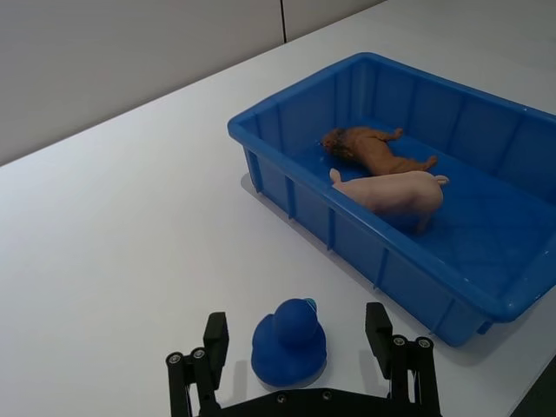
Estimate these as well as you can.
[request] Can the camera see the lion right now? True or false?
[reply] true
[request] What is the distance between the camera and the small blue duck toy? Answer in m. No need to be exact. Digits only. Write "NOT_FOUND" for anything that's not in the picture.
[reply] 0.19
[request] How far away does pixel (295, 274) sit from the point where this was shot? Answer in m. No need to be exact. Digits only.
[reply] 0.26
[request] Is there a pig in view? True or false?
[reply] true
